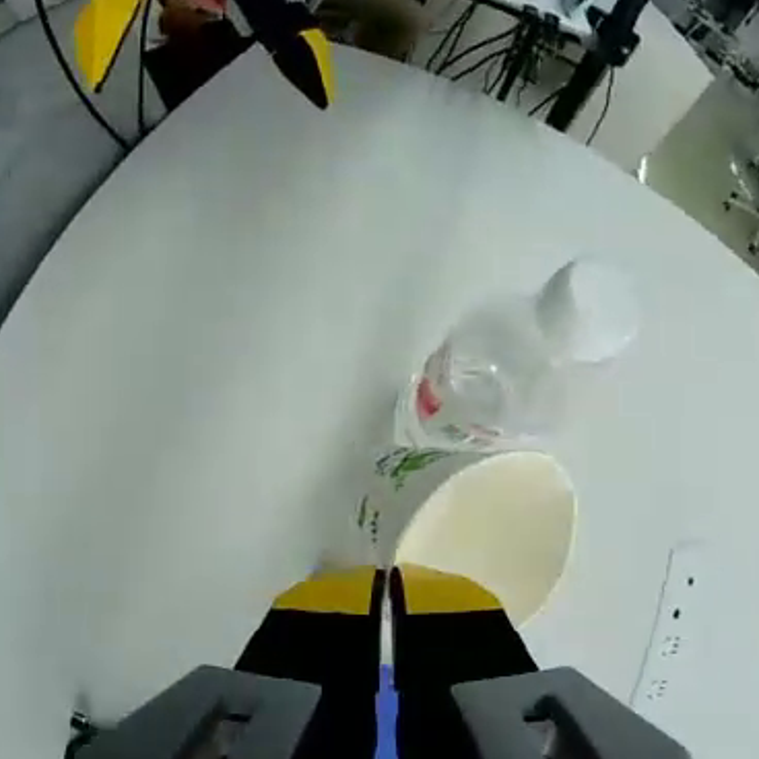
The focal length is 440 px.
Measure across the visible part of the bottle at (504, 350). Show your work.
Real size ≈ 5.6 cm
Edges: (465, 317), (570, 407)
Size in the image = √((570 − 465)² + (407 − 317)²) = 138 px
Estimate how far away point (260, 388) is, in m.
0.266
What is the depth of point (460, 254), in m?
0.341
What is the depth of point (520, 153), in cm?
41.7
